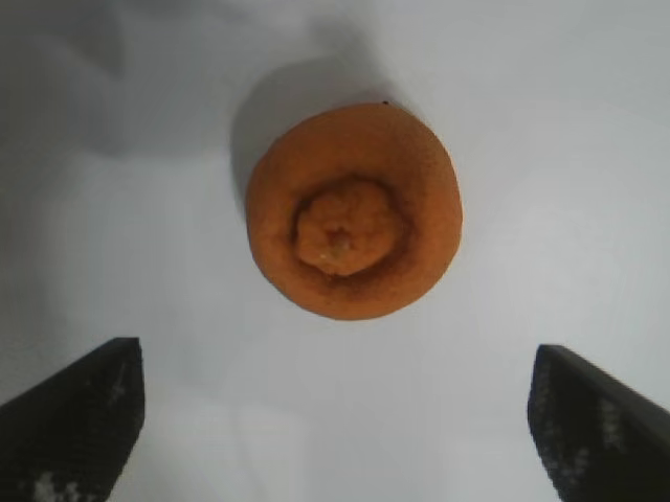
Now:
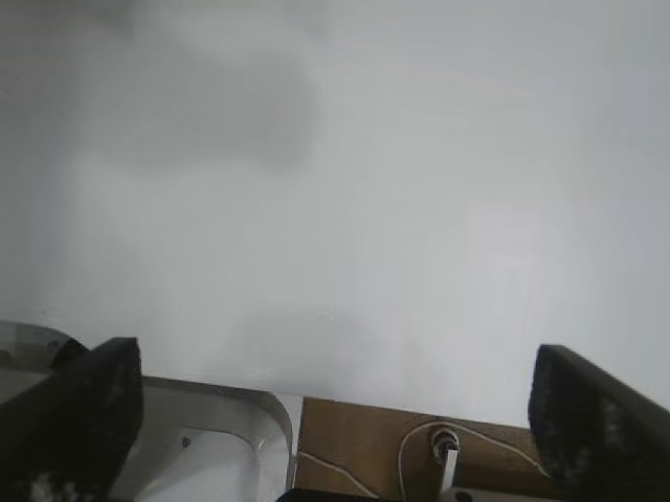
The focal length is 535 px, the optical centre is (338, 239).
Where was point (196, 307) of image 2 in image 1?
out of view
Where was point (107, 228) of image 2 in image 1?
out of view
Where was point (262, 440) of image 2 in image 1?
out of view
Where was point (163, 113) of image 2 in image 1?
[184, 451]
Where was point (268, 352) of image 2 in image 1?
out of view
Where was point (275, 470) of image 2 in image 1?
out of view
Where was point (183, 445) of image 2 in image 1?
out of view
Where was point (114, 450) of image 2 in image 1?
on the gripper
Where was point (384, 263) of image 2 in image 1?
out of view
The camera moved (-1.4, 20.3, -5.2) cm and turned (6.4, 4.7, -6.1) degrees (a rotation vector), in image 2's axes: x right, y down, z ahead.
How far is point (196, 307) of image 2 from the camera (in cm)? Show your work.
Match in image 1: out of view, so can't triangulate
Depth by eye ≈ 33.1 cm
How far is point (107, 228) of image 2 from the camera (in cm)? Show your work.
Match in image 1: out of view, so can't triangulate
Depth by eye ≈ 32.5 cm
